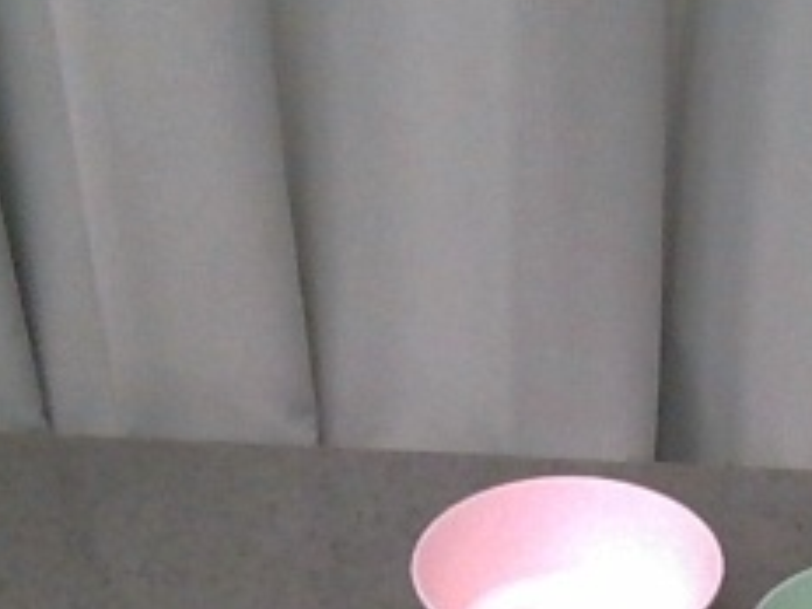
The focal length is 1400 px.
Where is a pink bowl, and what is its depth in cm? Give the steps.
Location: (565, 589)
Edge pixels: (425, 602), (712, 602)
Apparent size = 712 − 425 = 287 px
Physical size ≈ 11.2 cm
Distance from the camera = focal length × physical size / apparent size = 1400 × 11.2 / 287 = 54.6 cm
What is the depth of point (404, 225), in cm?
64.5
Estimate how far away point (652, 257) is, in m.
0.648
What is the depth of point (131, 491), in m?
0.665
